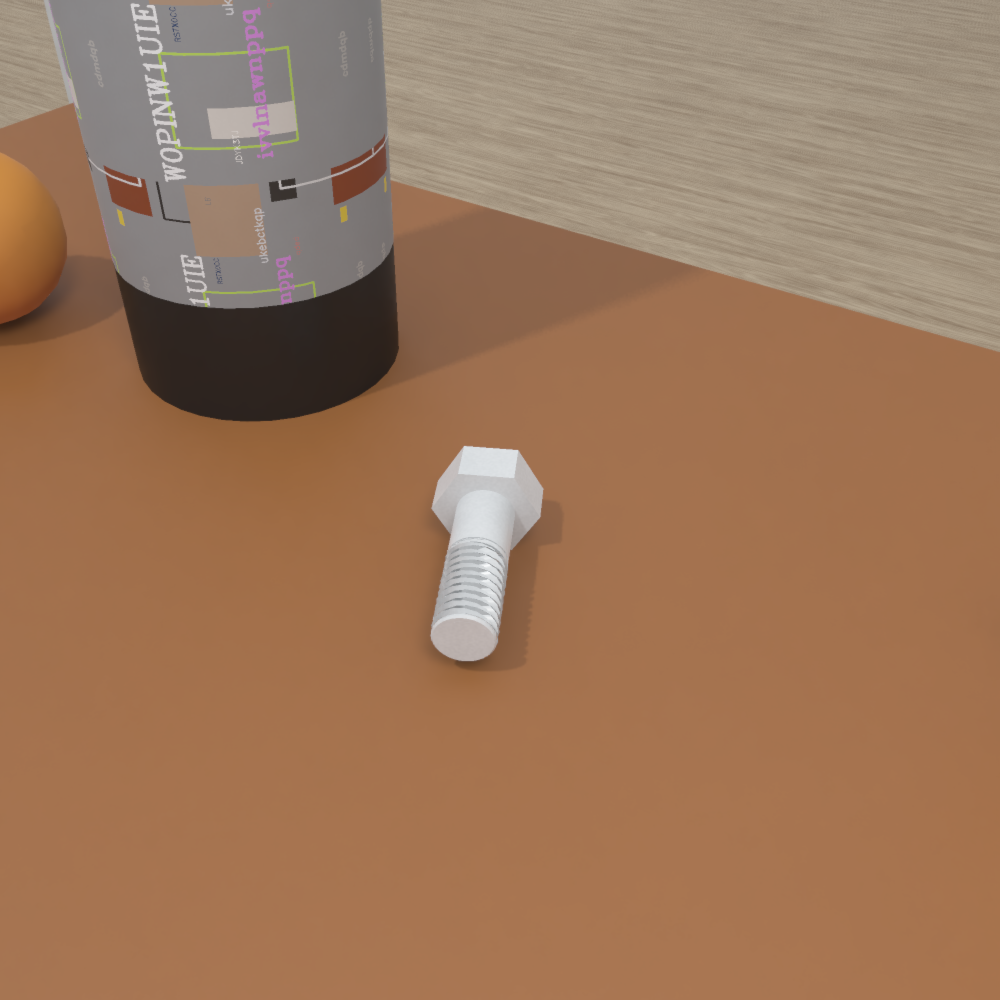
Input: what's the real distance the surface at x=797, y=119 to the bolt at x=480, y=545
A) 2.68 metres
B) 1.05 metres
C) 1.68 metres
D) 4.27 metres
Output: A
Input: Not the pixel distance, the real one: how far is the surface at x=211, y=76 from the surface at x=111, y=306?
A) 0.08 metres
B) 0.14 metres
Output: B
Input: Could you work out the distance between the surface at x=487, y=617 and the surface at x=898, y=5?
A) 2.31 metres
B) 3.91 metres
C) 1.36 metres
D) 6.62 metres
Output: B
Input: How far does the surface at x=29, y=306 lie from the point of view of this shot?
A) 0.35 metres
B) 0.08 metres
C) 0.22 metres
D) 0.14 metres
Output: A
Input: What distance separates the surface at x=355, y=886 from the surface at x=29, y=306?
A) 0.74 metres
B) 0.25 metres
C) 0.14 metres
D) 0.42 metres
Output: B
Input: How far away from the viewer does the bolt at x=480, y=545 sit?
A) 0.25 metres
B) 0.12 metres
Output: A
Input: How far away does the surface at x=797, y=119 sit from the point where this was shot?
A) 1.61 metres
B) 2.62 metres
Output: B
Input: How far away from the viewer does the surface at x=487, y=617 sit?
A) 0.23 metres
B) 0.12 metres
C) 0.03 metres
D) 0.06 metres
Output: A
